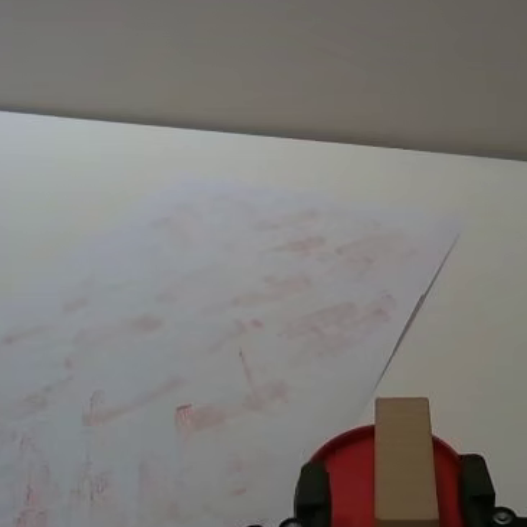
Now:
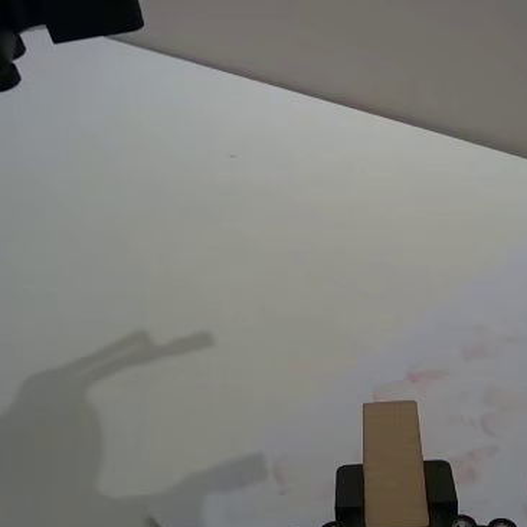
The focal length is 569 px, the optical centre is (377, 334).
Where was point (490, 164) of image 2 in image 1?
[139, 140]
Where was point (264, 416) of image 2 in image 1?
out of view
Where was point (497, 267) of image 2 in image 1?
[119, 228]
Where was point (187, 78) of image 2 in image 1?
out of view
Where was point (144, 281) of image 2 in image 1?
out of view
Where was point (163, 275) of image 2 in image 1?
out of view
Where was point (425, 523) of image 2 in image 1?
on the gripper
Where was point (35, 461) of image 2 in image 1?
out of view
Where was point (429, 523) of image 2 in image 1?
on the gripper
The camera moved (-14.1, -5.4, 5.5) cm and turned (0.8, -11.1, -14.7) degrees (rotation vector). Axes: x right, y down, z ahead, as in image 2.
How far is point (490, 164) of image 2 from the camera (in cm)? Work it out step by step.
Same point in image 1: (139, 140)
Lens distortion: small
Without the rotation = (139, 140) rotated by (-0.8, 11.1, 14.7) degrees = (311, 121)
Parallax in x = 311 - 490 = -179 px
Pixels from centre = 311 - 377 = -66 px
Depth = (focal length · move right - pixels from centre · move ahead) / parallax = (569 · (-14.1) - (-66) · 5.5) / (-179) = (-8022.9 - (-363)) / (-179) = -7659.9 / (-179) = 42.8 cm
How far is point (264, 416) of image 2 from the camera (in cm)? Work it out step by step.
Same point in image 1: out of view, so can't triangulate
Depth by eye ≈ 24.4 cm
